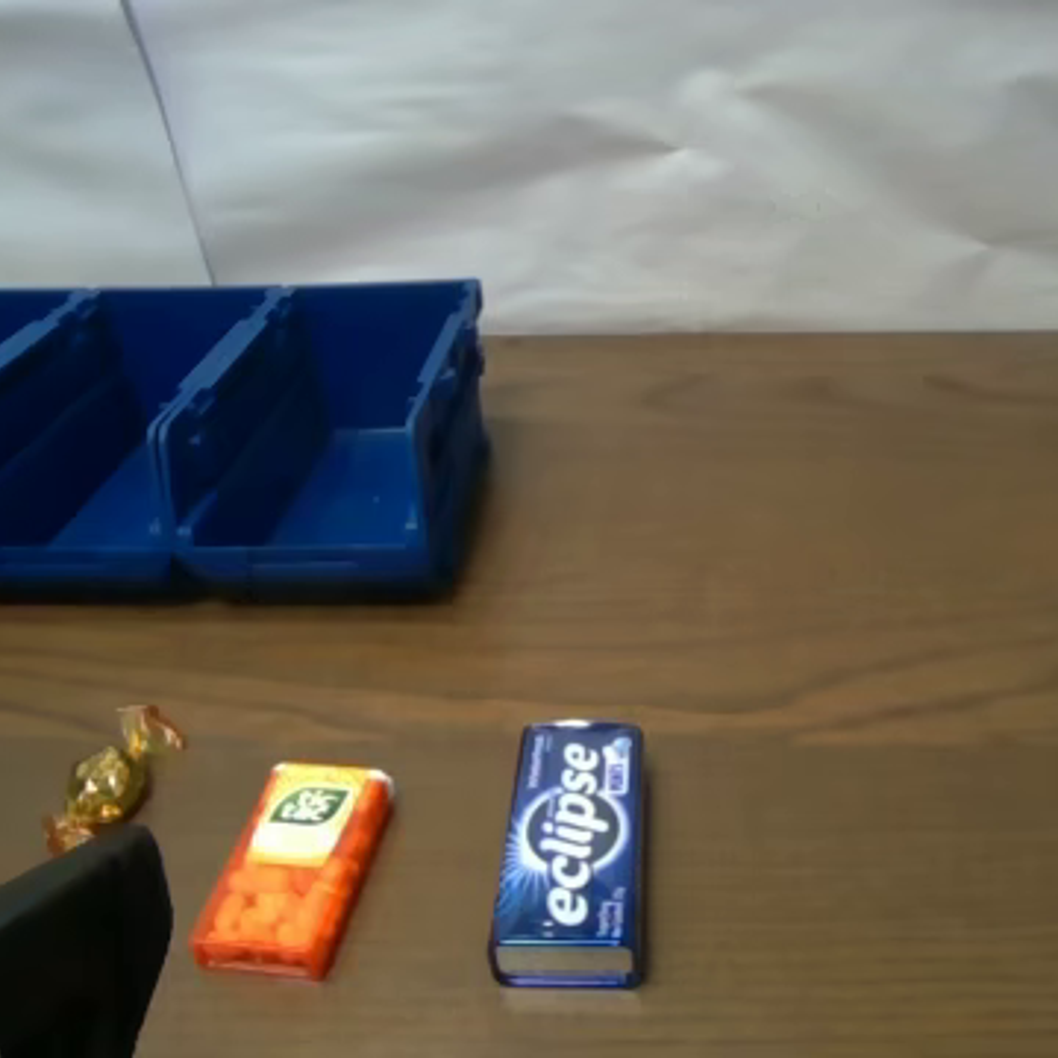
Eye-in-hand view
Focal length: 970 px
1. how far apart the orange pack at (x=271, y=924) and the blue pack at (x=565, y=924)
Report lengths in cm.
approx. 8.2cm
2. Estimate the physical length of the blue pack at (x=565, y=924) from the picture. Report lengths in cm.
approx. 7.7cm
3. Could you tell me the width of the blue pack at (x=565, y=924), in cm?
approx. 3.8cm
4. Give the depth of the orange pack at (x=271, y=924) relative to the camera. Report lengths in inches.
approx. 10.3in
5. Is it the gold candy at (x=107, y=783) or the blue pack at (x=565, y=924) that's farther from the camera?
the gold candy
